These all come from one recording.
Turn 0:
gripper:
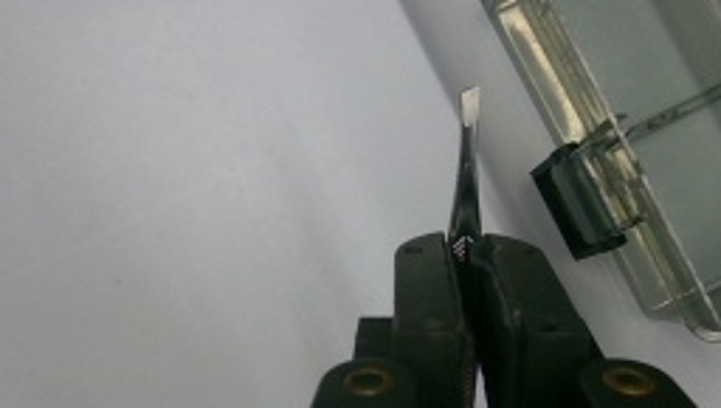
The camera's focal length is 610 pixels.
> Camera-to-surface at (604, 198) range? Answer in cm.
13.1
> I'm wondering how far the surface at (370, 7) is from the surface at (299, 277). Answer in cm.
7.8
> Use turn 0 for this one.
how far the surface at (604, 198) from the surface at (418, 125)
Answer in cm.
5.8
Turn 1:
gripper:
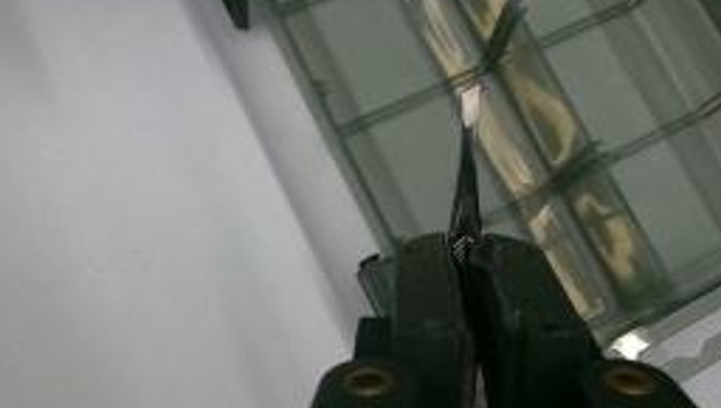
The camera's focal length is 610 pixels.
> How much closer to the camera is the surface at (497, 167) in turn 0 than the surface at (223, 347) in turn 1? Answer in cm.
2.7
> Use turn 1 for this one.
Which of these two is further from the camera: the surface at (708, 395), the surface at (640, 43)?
surface at (640, 43)
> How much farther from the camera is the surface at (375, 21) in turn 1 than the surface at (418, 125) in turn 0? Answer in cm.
5.1
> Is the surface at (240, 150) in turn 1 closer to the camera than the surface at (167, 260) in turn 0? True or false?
False
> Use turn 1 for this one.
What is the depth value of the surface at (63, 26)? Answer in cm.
21.9
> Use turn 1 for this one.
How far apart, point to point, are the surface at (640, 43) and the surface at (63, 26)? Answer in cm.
20.2
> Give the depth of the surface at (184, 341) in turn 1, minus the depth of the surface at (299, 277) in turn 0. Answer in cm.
2.9
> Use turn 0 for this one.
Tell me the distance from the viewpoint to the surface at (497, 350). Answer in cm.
8.4
